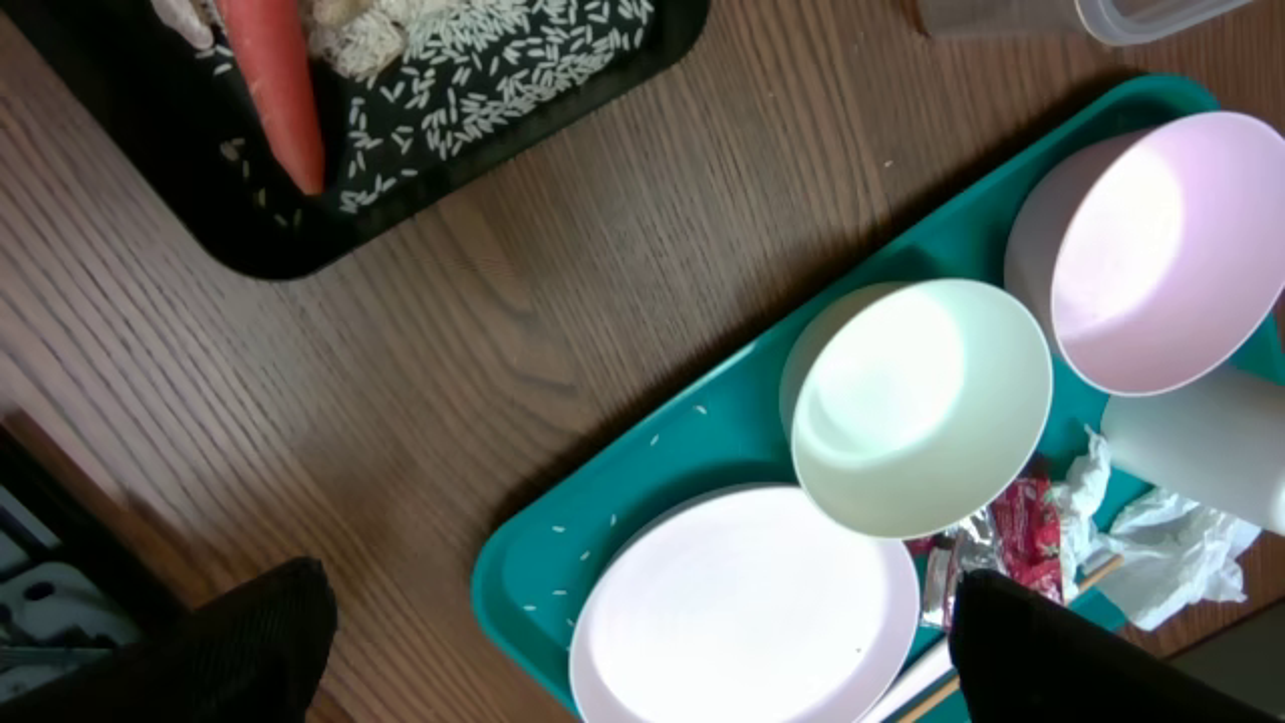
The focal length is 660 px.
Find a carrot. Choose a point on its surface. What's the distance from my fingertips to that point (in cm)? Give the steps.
Where the fingertips would meet: pixel (638, 594), depth ≈ 9.5 cm
Carrot: pixel (266, 31), depth ≈ 20.1 cm
Ahead = object depth - fingertip depth = 20.1 - 9.5 = 10.6 cm
Right of the fingertips ≈ -11.7 cm
Down from the fingertips ≈ -13.7 cm
Straight-line distance = √(ahead² + right² + down²) = √(10.6² + (-11.7)² + (-13.7)²) = 20.9 cm
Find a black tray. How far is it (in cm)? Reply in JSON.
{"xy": [127, 63], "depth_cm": 21.4}
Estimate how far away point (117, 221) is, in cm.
23.5
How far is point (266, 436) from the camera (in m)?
0.272
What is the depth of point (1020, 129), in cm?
28.9
